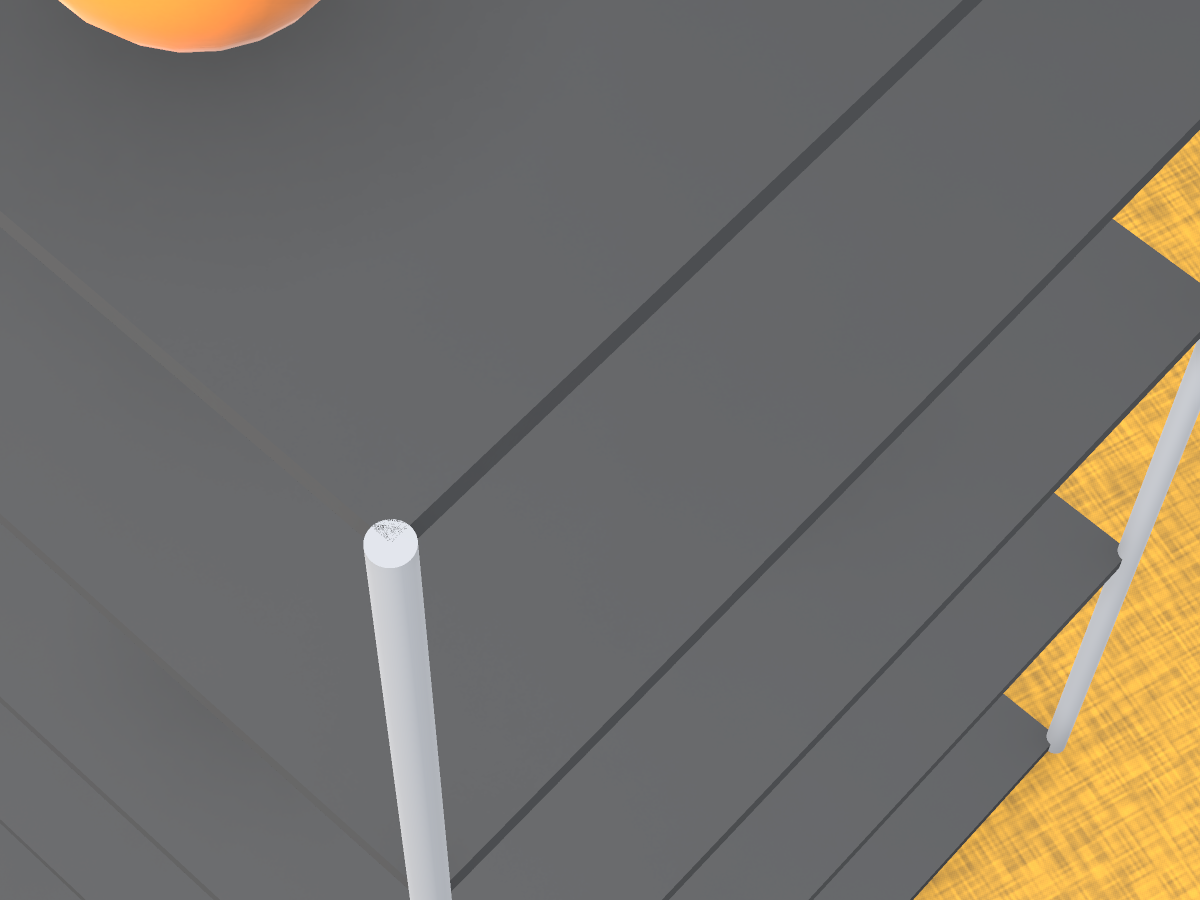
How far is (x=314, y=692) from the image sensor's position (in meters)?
0.611

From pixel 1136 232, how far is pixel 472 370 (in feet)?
2.688

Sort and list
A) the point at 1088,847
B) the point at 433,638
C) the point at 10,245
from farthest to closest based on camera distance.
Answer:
the point at 1088,847
the point at 10,245
the point at 433,638

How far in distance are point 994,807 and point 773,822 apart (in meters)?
0.200

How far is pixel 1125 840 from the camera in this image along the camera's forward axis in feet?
3.672

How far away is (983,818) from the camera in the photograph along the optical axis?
3.655 feet

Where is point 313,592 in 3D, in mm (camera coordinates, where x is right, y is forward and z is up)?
(-59, 621, -29)

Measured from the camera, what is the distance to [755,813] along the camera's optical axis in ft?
3.092

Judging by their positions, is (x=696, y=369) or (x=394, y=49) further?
(x=696, y=369)

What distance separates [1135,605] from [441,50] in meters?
0.724

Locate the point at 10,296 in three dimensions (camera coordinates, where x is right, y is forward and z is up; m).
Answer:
(-0.128, 0.653, 0.033)

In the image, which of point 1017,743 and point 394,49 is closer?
point 394,49

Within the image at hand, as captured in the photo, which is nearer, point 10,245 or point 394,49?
point 394,49

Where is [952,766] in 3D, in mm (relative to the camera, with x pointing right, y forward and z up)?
(131, 1123, -118)

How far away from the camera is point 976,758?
3.691 feet

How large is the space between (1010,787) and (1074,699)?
0.170 feet

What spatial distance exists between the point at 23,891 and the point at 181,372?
2.203ft

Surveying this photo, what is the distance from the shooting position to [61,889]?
3.599 feet

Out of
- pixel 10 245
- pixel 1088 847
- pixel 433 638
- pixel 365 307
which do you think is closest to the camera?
pixel 365 307

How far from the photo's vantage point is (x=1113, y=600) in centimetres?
101.1

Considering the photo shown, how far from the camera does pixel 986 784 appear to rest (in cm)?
112.0

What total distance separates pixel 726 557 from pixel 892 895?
501 millimetres

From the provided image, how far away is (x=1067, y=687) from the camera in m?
1.084
